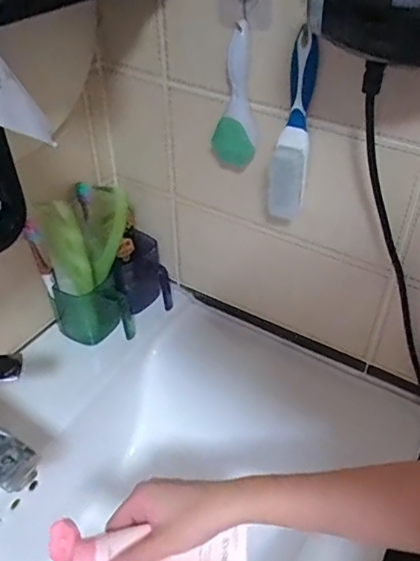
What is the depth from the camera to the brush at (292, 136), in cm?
50.6
